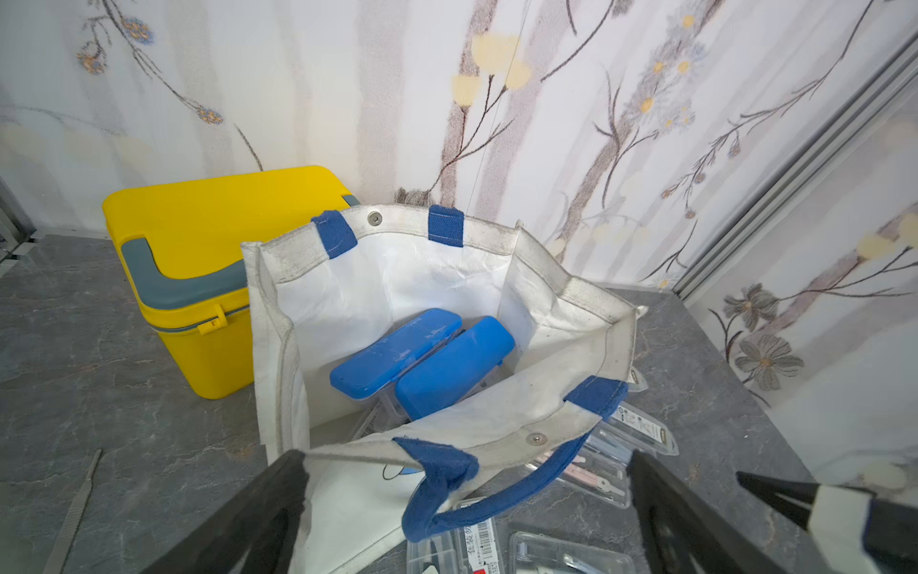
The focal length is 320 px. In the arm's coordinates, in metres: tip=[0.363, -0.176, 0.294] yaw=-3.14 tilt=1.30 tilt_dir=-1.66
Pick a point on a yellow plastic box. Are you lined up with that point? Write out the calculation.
Yellow plastic box: at (199, 248)
Where the gripper would land, going straight down: below the picture
Error right in the picture ≈ -0.193 m
Error up in the picture ≈ 0.179 m
Picture right, in the arm's axes = (cos(yaw), sin(yaw)) = (cos(-3.14), sin(-3.14)) = (-1.000, -0.002)
Picture up, in the arm's axes = (-sin(yaw), cos(yaw)) = (0.002, -1.000)
Move = error right × picture right + error up × picture up = -0.193 × (-1.000, -0.002) + 0.179 × (0.002, -1.000) = (0.193, -0.179) m
Goal = tip + move = (0.363, -0.176) + (0.193, -0.179) = (0.556, -0.355) m
Length of the move = √(0.193² + (-0.179)²) = 0.263 m
Lined up (within 0.02 m)? 0.263 ≥ 0.02, so no
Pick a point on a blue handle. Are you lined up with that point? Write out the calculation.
Blue handle: at (436, 477)
Where the gripper would land, going straight down: below the picture
Error right in the picture ≈ 0.006 m
Error up in the picture ≈ 0.017 m
Picture right, in the arm's axes = (cos(yaw), sin(yaw)) = (cos(-3.14), sin(-3.14)) = (-1.000, -0.002)
Picture up, in the arm's axes = (-sin(yaw), cos(yaw)) = (0.002, -1.000)
Move = error right × picture right + error up × picture up = 0.006 × (-1.000, -0.002) + 0.017 × (0.002, -1.000) = (-0.006, -0.017) m
Goal = tip + move = (0.363, -0.176) + (-0.006, -0.017) = (0.357, -0.193) m
Length of the move = √((-0.006)² + (-0.017)²) = 0.018 m
Lined up (within 0.02 m)? 0.018 < 0.02, so yes
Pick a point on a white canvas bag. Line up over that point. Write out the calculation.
White canvas bag: at (392, 278)
Where the gripper would land, going straight down: below the picture
Error right in the picture ≈ -0.035 m
Error up in the picture ≈ 0.214 m
Picture right, in the arm's axes = (cos(yaw), sin(yaw)) = (cos(-3.14), sin(-3.14)) = (-1.000, -0.002)
Picture up, in the arm's axes = (-sin(yaw), cos(yaw)) = (0.002, -1.000)
Move = error right × picture right + error up × picture up = -0.035 × (-1.000, -0.002) + 0.214 × (0.002, -1.000) = (0.035, -0.214) m
Goal = tip + move = (0.363, -0.176) + (0.035, -0.214) = (0.398, -0.390) m
Length of the move = √(0.035² + (-0.214)²) = 0.217 m
Already lined up (within 0.02 m)? 0.217 ≥ 0.02, so no
